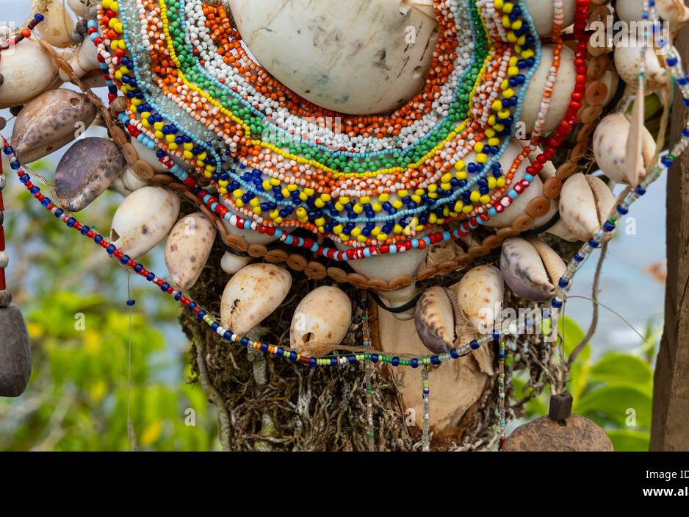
The grey stone pendant at (4, 351) and the coconut shell pendant at (559, 431) sit about 9 in from each other.
